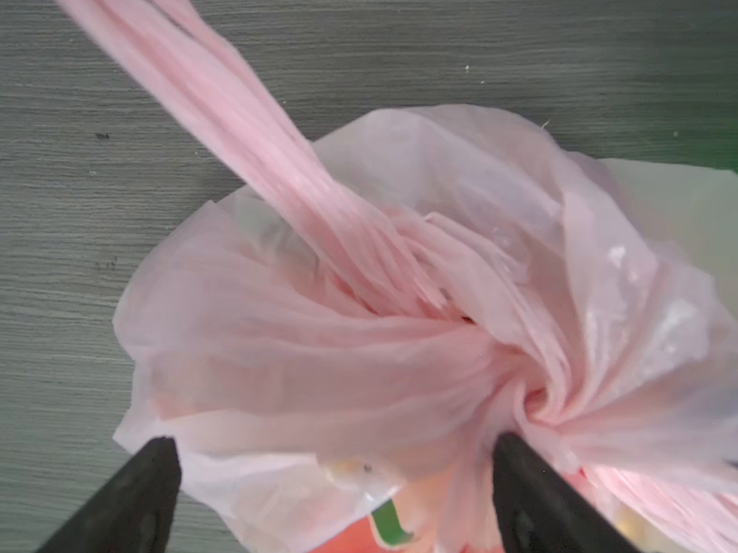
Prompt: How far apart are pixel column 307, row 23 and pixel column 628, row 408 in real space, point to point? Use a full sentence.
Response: From pixel column 307, row 23 to pixel column 628, row 408 it is 25.0 centimetres.

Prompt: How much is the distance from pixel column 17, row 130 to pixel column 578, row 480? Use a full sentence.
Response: The direct distance between pixel column 17, row 130 and pixel column 578, row 480 works out to 34.7 centimetres.

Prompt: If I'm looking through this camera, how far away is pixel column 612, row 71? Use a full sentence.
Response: The range from the camera to pixel column 612, row 71 is 24.8 centimetres.

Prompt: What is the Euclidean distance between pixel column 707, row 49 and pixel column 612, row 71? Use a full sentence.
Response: Between pixel column 707, row 49 and pixel column 612, row 71, the distance is 5.7 centimetres.

